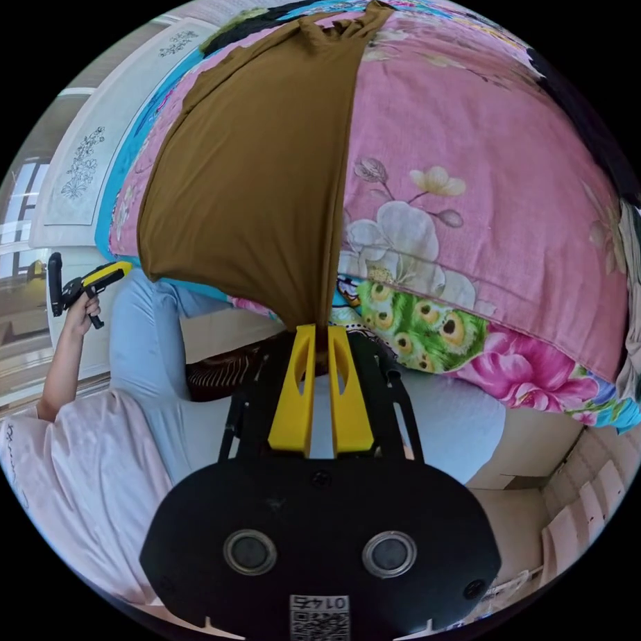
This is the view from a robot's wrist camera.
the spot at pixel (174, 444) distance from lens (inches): 7.2
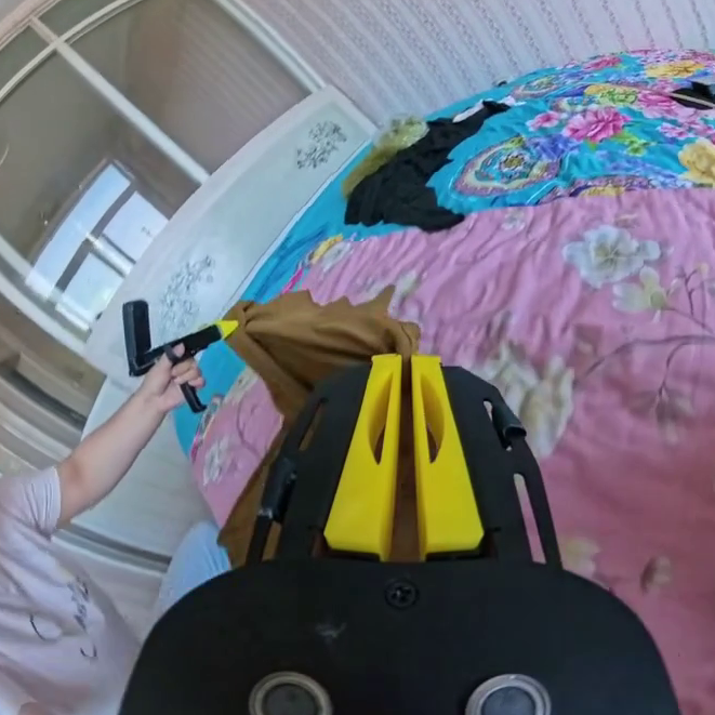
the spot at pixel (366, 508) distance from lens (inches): 2.6
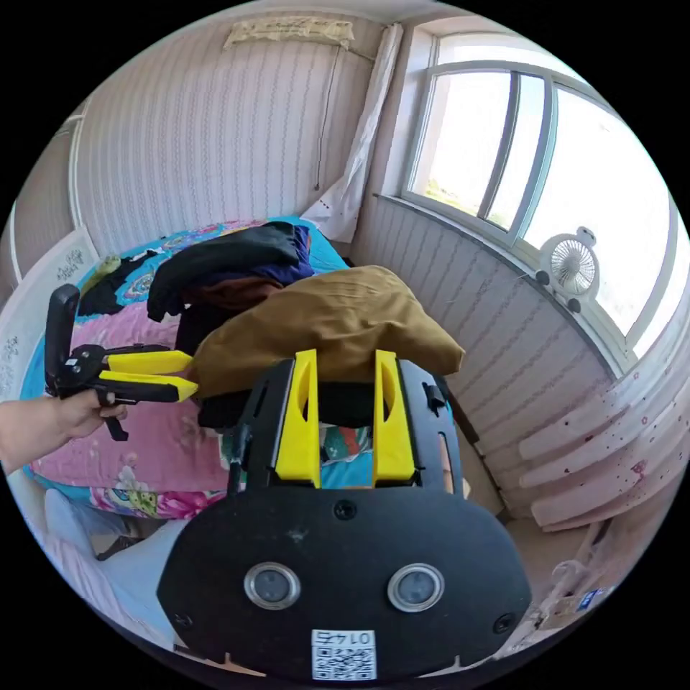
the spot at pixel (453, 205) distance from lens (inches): 39.6
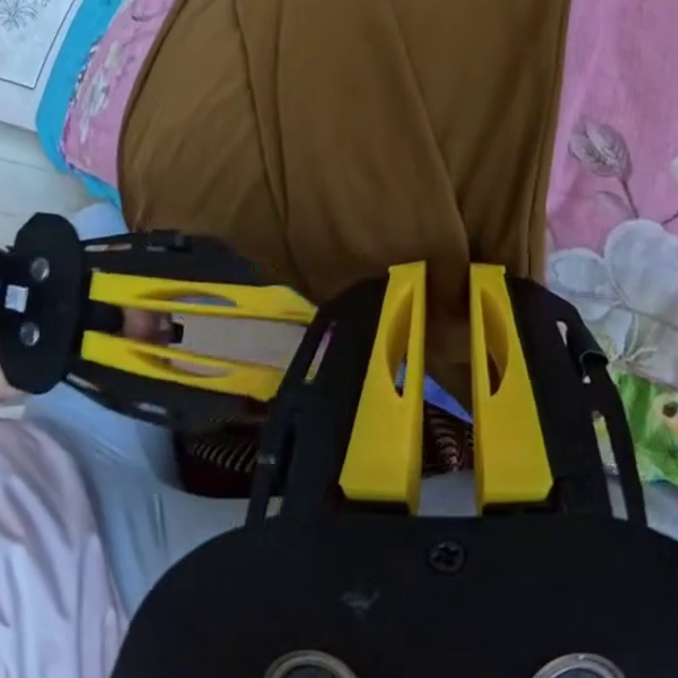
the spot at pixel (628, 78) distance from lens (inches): 3.6
